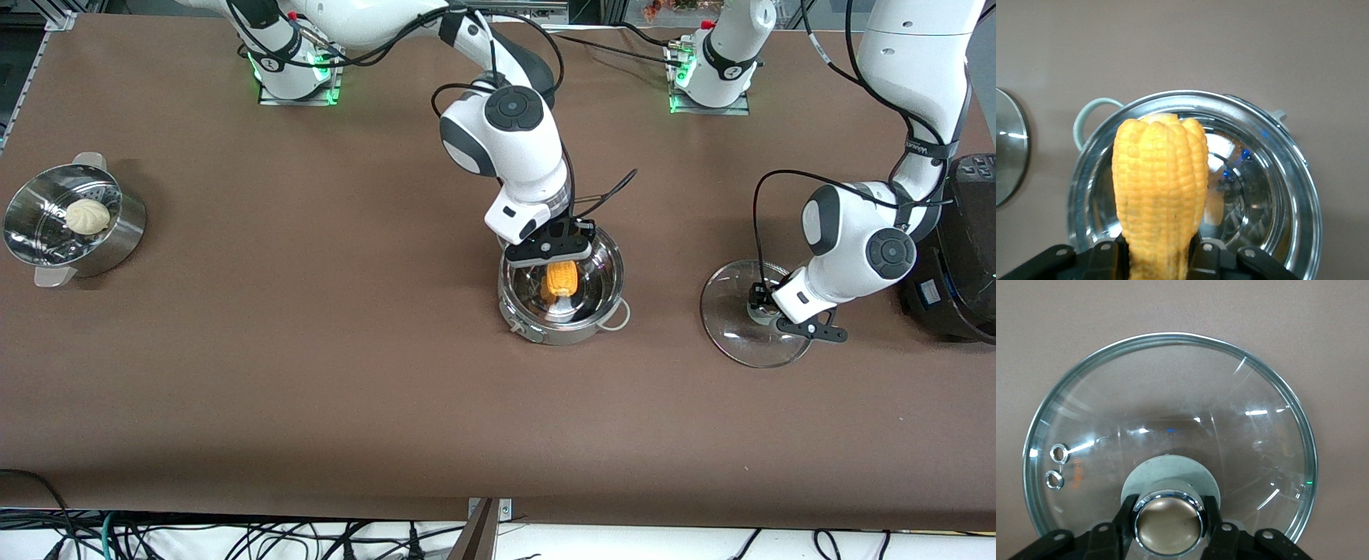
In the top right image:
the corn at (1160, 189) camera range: 4.6 inches
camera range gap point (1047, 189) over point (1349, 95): 4.1 inches
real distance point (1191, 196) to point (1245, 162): 7.1 inches
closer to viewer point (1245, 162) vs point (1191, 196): Point (1191, 196)
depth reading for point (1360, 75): 12.3 inches
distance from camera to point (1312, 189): 7.7 inches
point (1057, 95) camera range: 16.8 inches
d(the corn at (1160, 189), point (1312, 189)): 5.6 inches
